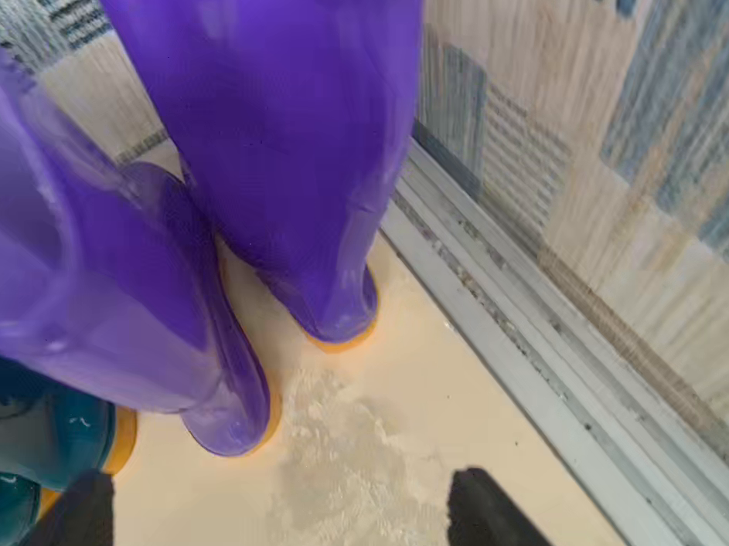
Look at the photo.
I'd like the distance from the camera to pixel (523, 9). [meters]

0.273 m

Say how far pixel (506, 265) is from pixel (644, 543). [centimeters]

17.4 cm

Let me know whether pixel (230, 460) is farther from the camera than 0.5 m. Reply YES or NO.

NO

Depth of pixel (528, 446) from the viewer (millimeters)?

341 mm

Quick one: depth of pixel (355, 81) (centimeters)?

17.7 cm

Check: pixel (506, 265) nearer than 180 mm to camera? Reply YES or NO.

NO

